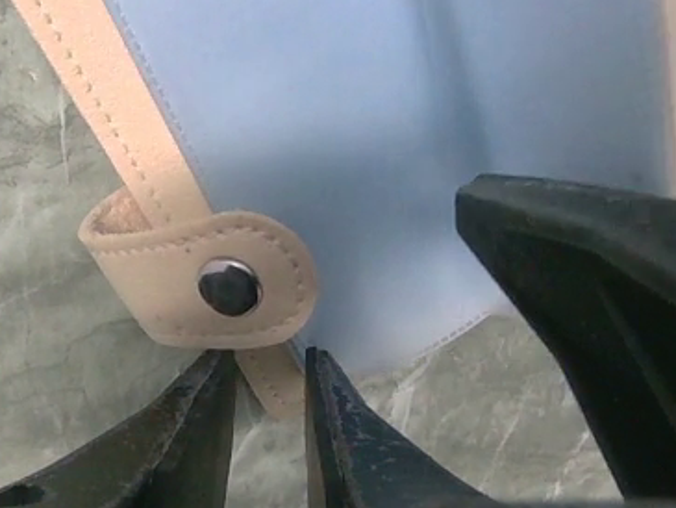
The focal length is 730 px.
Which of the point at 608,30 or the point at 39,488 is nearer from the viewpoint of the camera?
the point at 39,488

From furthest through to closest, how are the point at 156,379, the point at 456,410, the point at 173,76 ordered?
the point at 456,410, the point at 156,379, the point at 173,76

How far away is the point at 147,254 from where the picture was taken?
11.0cm

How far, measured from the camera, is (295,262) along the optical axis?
10.5 centimetres

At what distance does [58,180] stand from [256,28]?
0.145ft

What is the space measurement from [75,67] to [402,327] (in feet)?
0.273

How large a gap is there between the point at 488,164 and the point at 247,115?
0.161 feet

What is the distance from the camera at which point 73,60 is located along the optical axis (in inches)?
4.66

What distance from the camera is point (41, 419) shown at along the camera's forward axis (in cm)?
14.1

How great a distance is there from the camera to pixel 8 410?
0.453 ft

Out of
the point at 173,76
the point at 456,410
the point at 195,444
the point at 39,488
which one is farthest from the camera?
the point at 456,410

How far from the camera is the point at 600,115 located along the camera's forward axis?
0.458ft

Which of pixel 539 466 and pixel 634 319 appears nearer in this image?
pixel 634 319

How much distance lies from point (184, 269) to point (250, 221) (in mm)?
15

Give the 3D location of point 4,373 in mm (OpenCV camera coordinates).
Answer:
(-64, 23, 135)

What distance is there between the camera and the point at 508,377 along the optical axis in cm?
17.8

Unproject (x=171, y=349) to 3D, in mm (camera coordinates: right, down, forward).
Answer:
(-34, 19, 145)

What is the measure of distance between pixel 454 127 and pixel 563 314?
0.182 feet

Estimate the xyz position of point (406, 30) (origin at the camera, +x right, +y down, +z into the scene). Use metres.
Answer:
(0.012, -0.041, 0.135)

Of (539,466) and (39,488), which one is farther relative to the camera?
(539,466)

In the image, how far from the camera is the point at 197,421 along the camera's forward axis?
105 mm

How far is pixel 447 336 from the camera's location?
0.163 m
